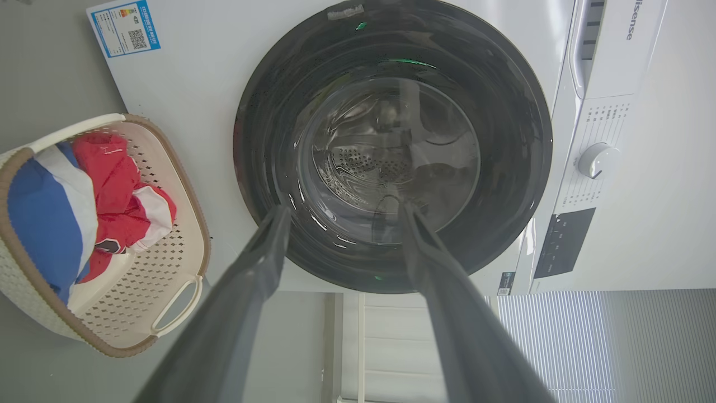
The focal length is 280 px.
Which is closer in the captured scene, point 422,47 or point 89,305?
point 422,47

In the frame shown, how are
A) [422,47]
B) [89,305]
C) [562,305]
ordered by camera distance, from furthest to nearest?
[562,305] → [89,305] → [422,47]

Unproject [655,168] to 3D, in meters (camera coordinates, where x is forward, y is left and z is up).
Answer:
(0.443, -0.515, 0.040)

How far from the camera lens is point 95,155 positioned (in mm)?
355

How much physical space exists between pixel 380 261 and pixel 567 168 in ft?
1.180

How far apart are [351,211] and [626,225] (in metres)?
0.535

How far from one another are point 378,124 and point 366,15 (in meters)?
0.170

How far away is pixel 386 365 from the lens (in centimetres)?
193.8

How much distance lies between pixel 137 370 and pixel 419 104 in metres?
0.729

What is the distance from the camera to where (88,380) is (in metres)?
0.429

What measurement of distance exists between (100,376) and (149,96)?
497 millimetres

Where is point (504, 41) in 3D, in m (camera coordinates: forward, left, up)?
(0.341, -0.189, 0.191)

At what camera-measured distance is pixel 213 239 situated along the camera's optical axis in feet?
2.017

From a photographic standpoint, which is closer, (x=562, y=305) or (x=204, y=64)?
(x=204, y=64)

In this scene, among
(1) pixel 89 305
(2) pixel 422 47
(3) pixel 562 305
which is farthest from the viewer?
(3) pixel 562 305

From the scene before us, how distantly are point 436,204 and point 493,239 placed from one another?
0.111 meters

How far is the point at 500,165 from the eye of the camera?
0.421 m

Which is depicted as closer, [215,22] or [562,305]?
[215,22]

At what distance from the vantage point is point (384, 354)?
1.960 meters

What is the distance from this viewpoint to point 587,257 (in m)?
0.544

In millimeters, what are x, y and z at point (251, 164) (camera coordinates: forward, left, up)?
(466, 176, 47)

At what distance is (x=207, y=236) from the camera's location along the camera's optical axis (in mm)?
516

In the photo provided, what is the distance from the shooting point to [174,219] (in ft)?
1.635
